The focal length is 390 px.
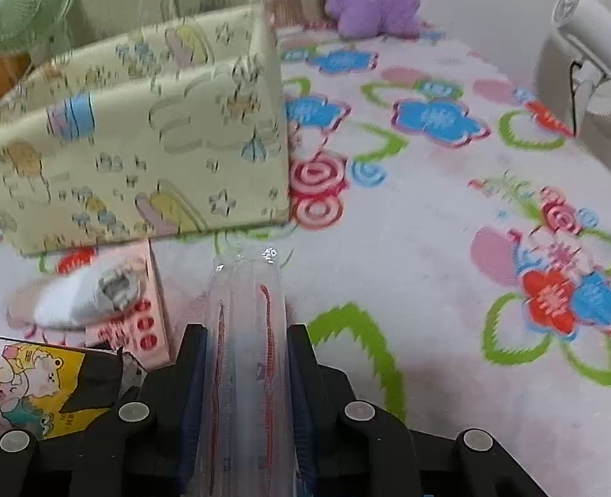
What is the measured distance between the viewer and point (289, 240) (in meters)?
0.213

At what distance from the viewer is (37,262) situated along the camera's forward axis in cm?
22.2

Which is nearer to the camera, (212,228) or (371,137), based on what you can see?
(212,228)

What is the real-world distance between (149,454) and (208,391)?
0.033 meters

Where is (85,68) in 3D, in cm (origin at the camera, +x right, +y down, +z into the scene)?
(-18.0, -15.2, 26.5)

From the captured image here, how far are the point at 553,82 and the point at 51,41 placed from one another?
957 mm

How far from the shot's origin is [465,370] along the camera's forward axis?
0.148 m

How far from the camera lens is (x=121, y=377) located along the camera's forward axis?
0.373ft

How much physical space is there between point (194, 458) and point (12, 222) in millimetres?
207

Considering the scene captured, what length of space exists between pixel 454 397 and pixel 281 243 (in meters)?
0.120

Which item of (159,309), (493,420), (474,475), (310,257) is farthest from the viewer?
(310,257)

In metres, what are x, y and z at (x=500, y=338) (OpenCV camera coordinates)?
(0.088, 0.039, 0.156)

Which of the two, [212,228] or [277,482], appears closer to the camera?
[277,482]

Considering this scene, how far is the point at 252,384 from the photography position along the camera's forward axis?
0.320 ft

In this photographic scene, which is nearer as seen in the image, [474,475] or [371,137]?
[474,475]

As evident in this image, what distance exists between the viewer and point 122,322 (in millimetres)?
166

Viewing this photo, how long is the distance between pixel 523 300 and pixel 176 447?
0.165 metres

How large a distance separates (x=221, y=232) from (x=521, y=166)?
8.17 inches

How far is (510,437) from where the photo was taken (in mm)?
124

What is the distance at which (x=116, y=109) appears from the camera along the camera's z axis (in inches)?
6.12

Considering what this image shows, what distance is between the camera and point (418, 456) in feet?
0.233

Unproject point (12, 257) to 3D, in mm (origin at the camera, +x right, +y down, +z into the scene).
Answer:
(-213, 8, 228)

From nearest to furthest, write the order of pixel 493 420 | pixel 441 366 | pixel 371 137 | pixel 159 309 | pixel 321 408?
pixel 321 408 → pixel 493 420 → pixel 441 366 → pixel 159 309 → pixel 371 137
